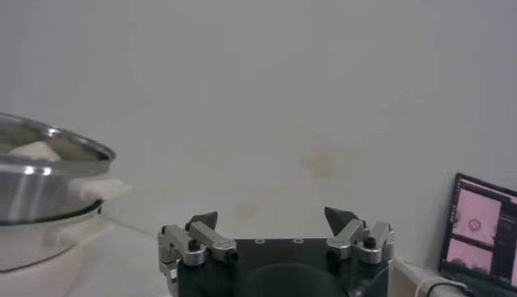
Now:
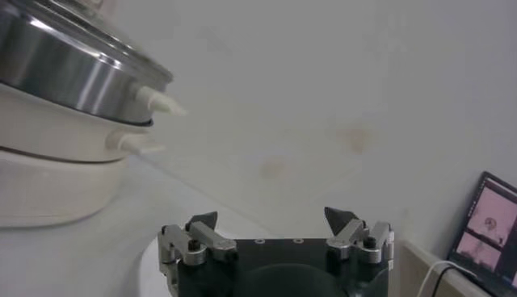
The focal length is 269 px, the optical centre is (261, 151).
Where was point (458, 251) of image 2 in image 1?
[448, 260]
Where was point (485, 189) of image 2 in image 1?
[462, 191]
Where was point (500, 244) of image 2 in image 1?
[489, 244]
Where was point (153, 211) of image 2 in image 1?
[123, 285]
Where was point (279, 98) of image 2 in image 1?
[239, 139]
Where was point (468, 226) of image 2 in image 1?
[454, 232]
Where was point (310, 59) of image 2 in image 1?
[263, 97]
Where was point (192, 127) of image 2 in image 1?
[161, 183]
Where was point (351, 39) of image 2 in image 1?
[298, 71]
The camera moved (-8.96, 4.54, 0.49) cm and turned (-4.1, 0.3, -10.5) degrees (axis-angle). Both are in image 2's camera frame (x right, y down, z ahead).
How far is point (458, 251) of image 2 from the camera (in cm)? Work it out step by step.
Same point in image 1: (448, 260)
Lens distortion: small
Corrected for the turn = (448, 260) rotated by (4.1, -0.3, 10.5) degrees = (420, 269)
Shift in x = 420 − 458 = -38 px
Pixels from centre = 420 − 261 = 159 px
Depth = (focal length × move right − pixels from centre × move ahead) / shift = (269 × (-8.96) − 159 × 0.49) / (-38) = (-2410.24 − 77.91) / (-38) = -2488.15 / (-38) = 65.5 cm
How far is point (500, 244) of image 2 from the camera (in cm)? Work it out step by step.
Same point in image 1: (489, 244)
Lens distortion: small
Corrected for the turn = (489, 244) rotated by (4.1, -0.3, 10.5) degrees = (462, 261)
Shift in x = 462 − 500 = -38 px
Pixels from centre = 462 − 261 = 201 px
Depth = (focal length × move right − pixels from centre × move ahead) / shift = (269 × (-8.96) − 201 × 0.49) / (-38) = (-2410.24 − 98.49) / (-38) = -2508.73 / (-38) = 66.0 cm
